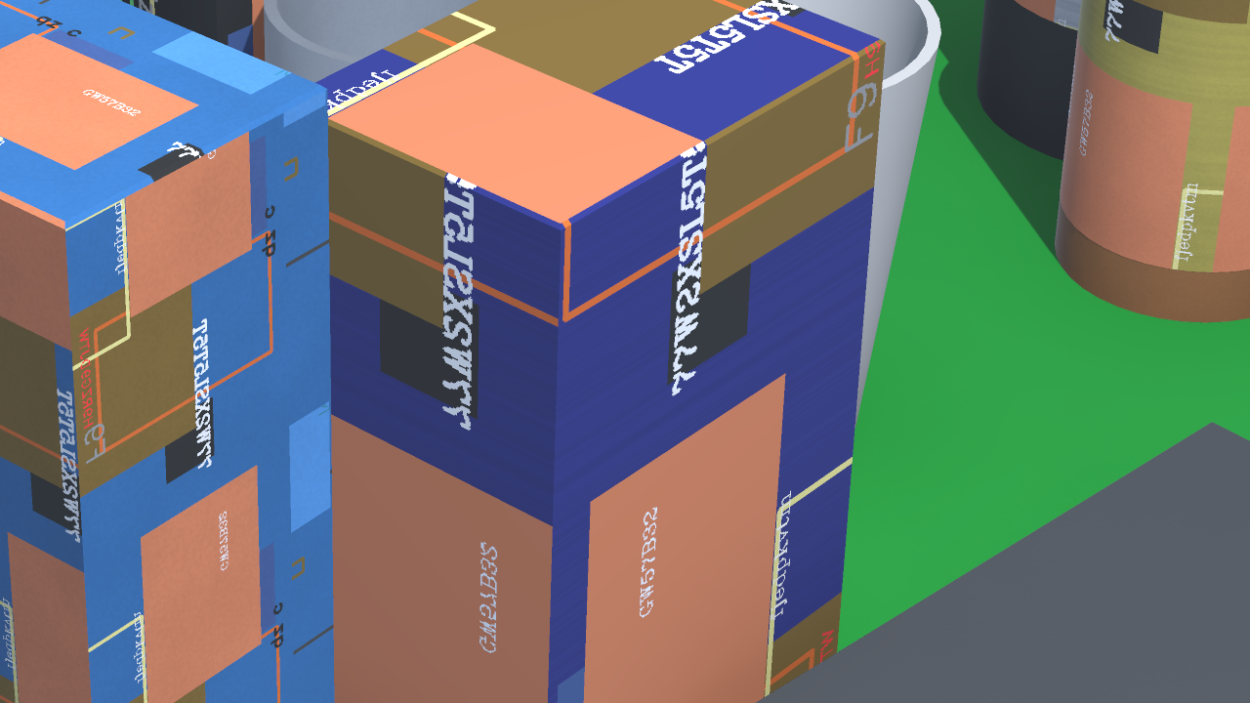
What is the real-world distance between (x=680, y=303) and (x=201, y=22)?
8.39 inches

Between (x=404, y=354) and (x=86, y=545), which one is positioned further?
(x=404, y=354)

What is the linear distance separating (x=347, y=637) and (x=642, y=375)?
96 millimetres

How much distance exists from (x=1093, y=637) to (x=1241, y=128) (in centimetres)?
17.8

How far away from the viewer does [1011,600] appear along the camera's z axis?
799mm

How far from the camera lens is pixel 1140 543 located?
819mm

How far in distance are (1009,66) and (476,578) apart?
1.129 ft

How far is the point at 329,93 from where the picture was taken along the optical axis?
706mm

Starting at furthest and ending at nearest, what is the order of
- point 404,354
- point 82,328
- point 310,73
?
1. point 310,73
2. point 404,354
3. point 82,328

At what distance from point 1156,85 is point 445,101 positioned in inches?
10.48

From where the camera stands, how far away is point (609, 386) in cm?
70.0

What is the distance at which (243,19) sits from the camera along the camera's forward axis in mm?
879

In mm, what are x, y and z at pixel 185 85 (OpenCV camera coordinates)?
(-70, -42, 592)

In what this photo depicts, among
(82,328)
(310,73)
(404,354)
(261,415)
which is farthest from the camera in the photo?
(310,73)

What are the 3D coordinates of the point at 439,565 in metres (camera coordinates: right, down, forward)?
(-0.036, 0.042, 0.729)

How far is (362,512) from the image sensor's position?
0.738m

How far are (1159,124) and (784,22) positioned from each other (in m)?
0.207

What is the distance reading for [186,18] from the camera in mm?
881

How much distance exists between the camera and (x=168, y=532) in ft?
1.975

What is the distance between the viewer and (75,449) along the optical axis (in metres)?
0.576

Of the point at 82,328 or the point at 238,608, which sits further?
the point at 238,608

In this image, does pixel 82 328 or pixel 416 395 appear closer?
pixel 82 328

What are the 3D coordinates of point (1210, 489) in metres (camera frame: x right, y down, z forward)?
(0.132, 0.031, 0.838)
